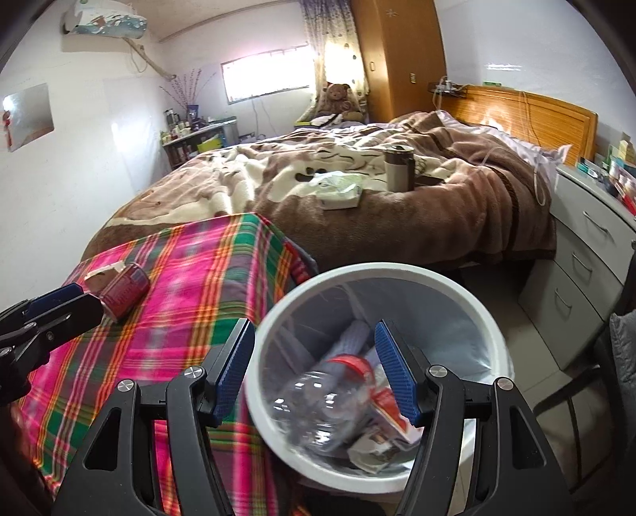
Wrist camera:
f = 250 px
the white trash bin at (398, 274) depth estimate ... 10.7 in
the can at (123, 286) depth estimate ... 10.6 in
point (162, 88) depth estimate ... 69.2 in
point (371, 190) depth estimate ... 24.4 in
